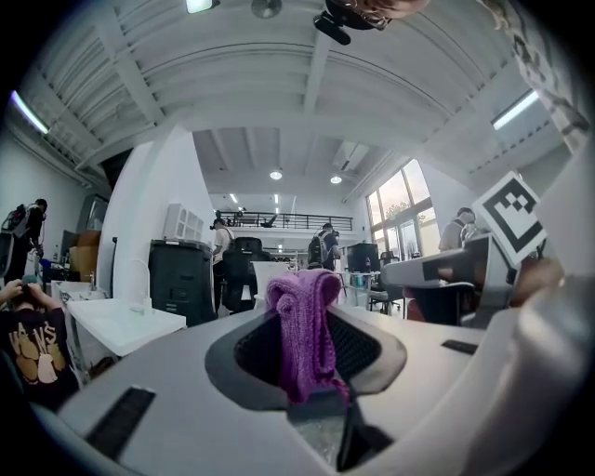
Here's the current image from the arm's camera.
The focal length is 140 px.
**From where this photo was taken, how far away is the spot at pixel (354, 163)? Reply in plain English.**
Seen from the camera, the spot at pixel (354, 163) lies at a depth of 5.26 m.

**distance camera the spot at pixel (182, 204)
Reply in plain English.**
The spot at pixel (182, 204) is at a depth of 2.21 m.

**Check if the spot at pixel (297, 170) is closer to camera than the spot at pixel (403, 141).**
no

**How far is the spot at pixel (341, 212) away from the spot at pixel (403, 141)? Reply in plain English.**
A string stretched from the spot at pixel (341, 212) to the spot at pixel (403, 141) would measure 6.33 m.

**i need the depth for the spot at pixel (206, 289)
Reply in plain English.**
In this image, the depth of the spot at pixel (206, 289) is roughly 1.23 m.

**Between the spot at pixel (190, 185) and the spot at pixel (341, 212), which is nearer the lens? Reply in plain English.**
Out of the spot at pixel (341, 212) and the spot at pixel (190, 185), closest to the camera is the spot at pixel (190, 185).

